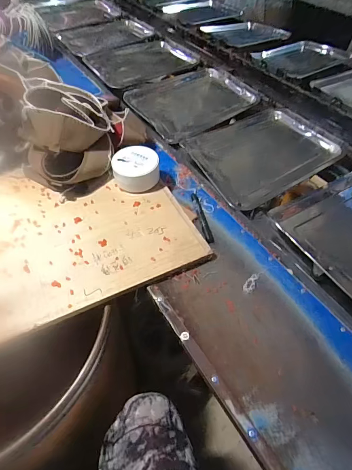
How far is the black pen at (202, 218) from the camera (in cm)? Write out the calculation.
Edges: (193, 192), (211, 243)
Real span across the line of sight ≈ 11.8 cm
Apparent span = √((211 − 193)² + (243 − 192)²) = 54 px
Focal length ≈ 310 px
Distance = focal length × real span / apparent span = 310 × 11.8 / 54 = 67.7 cm
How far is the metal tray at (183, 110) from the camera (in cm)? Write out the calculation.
Edges: (123, 95), (259, 100)
Real span across the line of sight ≈ 42.6 cm
Apparent span = √((259 − 123)² + (100 − 95)²) = 136 px
Distance = focal length × real span / apparent span = 310 × 42.6 / 136 = 97.1 cm
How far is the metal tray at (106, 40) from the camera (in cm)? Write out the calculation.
Edges: (65, 45), (151, 27)
Real span across the line of sight ≈ 37.9 cm
Apparent span = √((151 − 65)² + (45 − 27)²) = 88 px
Distance = focal length × real span / apparent span = 310 × 37.9 / 88 = 133.5 cm
